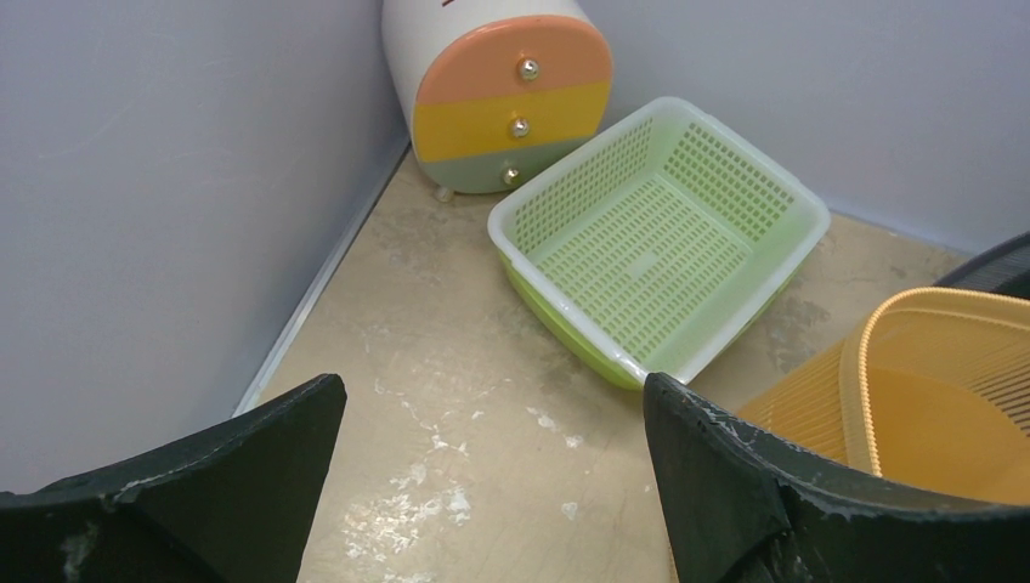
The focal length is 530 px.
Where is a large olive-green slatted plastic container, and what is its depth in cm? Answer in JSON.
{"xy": [656, 236], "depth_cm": 69.3}
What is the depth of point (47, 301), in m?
0.324
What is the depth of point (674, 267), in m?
0.670
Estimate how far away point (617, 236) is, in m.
0.687
